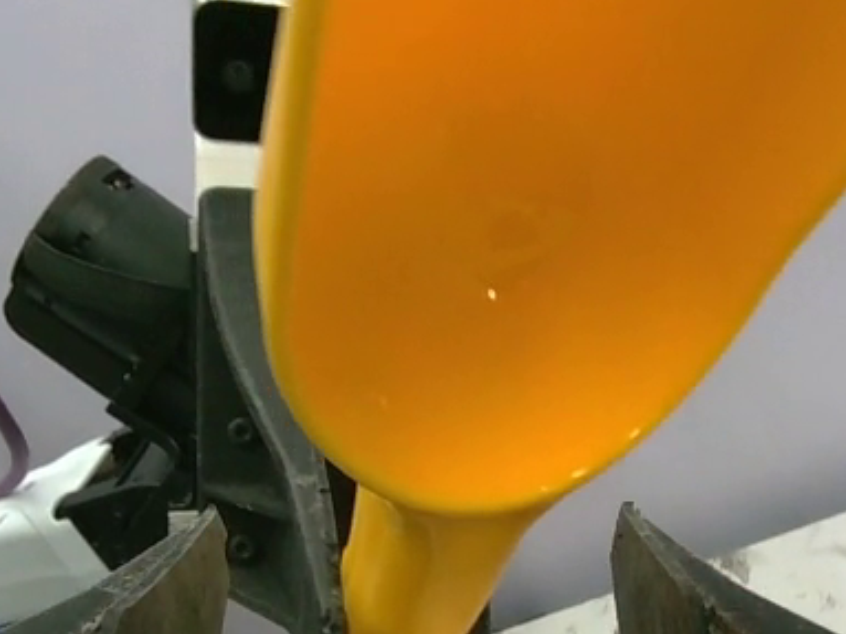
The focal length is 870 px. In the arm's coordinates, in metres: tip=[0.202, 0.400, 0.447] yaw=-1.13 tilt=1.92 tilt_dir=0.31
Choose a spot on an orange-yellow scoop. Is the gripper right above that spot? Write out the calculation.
Orange-yellow scoop: at (568, 118)
Spot straight below the gripper: (455, 616)
Offset right in the picture ~ 0.042 m
Offset up in the picture ~ -0.038 m, after correcting for the viewing angle (in raw pixels, the point is above the landing spot)
Picture right, in the arm's axes = (cos(yaw), sin(yaw)) = (cos(-1.13), sin(-1.13)) = (0.427, -0.904)
Picture up, in the arm's axes = (-sin(yaw), cos(yaw)) = (0.904, 0.427)
Move = offset right * picture right + offset up * picture up = 0.042 * (0.427, -0.904) + (-0.038) * (0.904, 0.427) = (-0.016, -0.054) m
Target = tip + move = (0.202, 0.400) + (-0.016, -0.054) = (0.186, 0.346) m
Distance to move = sqrt((-0.016)**2 + (-0.054)**2) = 0.056 m
Lined up (within 0.02 m)? 0.056 >= 0.02, so no
